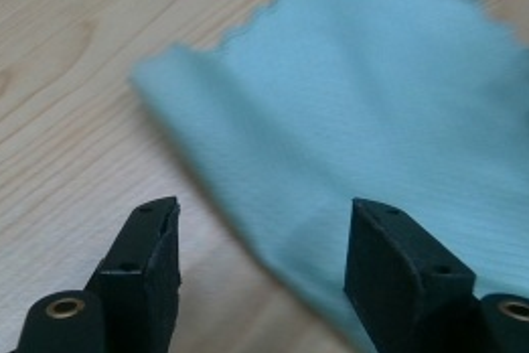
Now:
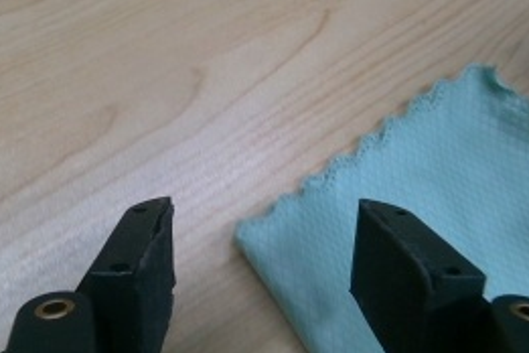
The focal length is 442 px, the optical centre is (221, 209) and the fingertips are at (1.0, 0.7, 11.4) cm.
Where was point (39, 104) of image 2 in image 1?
out of view
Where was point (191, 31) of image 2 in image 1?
out of view
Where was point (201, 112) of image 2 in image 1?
[92, 62]
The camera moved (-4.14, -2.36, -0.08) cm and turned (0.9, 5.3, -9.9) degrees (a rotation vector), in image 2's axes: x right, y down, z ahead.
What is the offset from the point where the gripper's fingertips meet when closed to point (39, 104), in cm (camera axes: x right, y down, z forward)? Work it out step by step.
Same point in image 1: out of view, so can't triangulate
Depth ≈ 13.6 cm
Right of the camera = (x - centre x) * depth / focal length = (39 - 221) * 13.6 / 442 = -5.6 cm
Down from the camera = (y - centre y) * depth / focal length = (104 - 209) * 13.6 / 442 = -3.2 cm
Offset = (right, down, depth) - fingertips = (-5.6, -3.2, 13.6) - (1.0, 0.7, 11.4) = (-6.6, -3.9, 2.2) cm
Would closing now pinch that exact spot? no
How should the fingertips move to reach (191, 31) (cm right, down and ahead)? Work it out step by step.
Same point in image 1: out of view, so can't triangulate
Depth ≈ 16.0 cm
Right of the camera = (x - centre x) * depth / focal length = (191 - 221) * 16.0 / 442 = -1.1 cm
Down from the camera = (y - centre y) * depth / focal length = (31 - 209) * 16.0 / 442 = -6.4 cm
Offset = (right, down, depth) - fingertips = (-1.1, -6.4, 16.0) - (1.0, 0.7, 11.4) = (-2.1, -7.1, 4.6) cm
Would closing now pinch that exact spot? no
